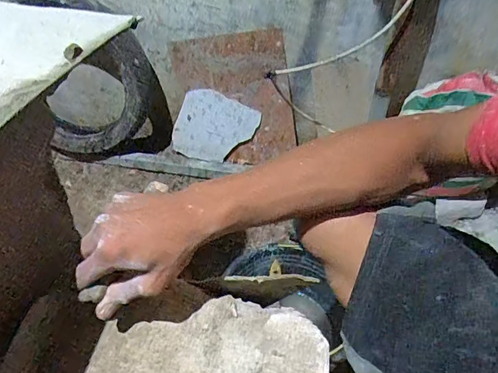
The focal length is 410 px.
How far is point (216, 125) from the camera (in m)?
1.284
